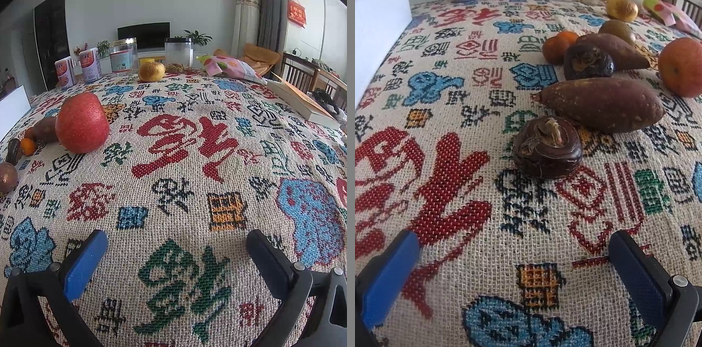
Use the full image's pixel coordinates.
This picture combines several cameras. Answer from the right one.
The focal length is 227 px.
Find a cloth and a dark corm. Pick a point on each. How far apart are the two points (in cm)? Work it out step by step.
Cloth: pixel (457, 203), depth ≈ 12.5 cm
Dark corm: pixel (547, 153), depth ≈ 12.0 cm
Gap in the image plane ≈ 5.7 cm
Depth gap = 12.5 - 12.0 = 0.5 cm
Distance = sqrt(gap in the image plane^2 + depth gap^2) = sqrt(5.7^2 + 0.5^2) = 5.7 cm
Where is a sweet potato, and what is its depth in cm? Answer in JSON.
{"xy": [602, 105], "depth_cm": 13.7}
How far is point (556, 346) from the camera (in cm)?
8.0
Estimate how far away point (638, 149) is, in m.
0.15
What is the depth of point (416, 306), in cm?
9.0
